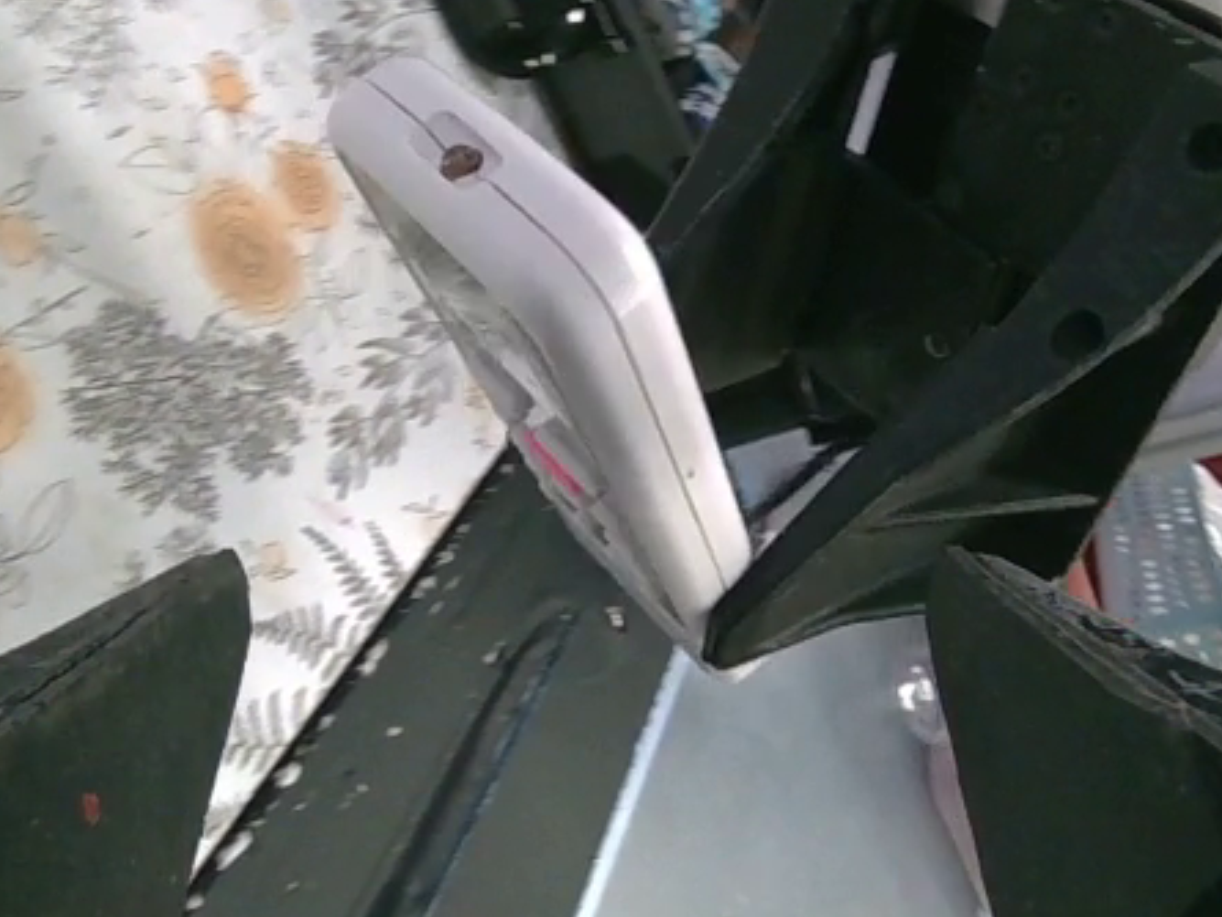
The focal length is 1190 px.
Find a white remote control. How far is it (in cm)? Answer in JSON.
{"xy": [531, 256], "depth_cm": 13.1}
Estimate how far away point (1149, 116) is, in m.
0.19
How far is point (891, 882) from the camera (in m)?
0.66
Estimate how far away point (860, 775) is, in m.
0.66
